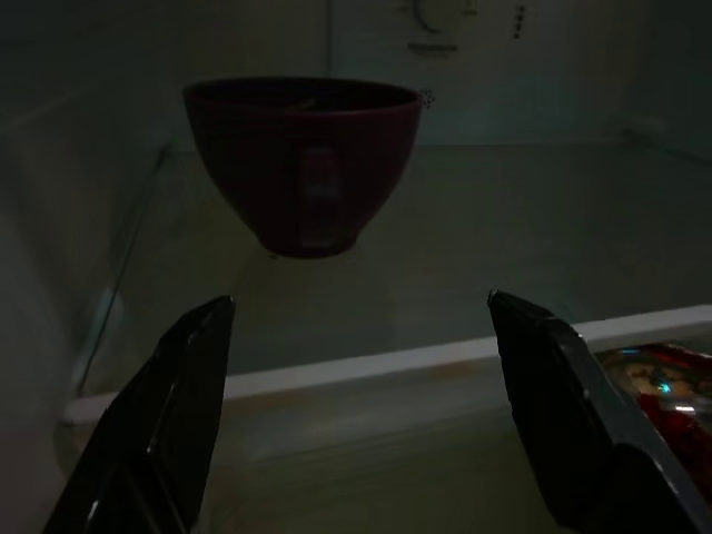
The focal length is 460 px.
[INFO] the point at x=563, y=353 range from camera: 7.5 centimeters.
[INFO] the point at x=134, y=485 vs the point at x=349, y=16 closest: The point at x=134, y=485.
[INFO] lens-to-point at x=319, y=21 distance: 34.1 centimeters.
[INFO] farther item, the point at x=159, y=474 vs the point at x=309, y=23: The point at x=309, y=23.
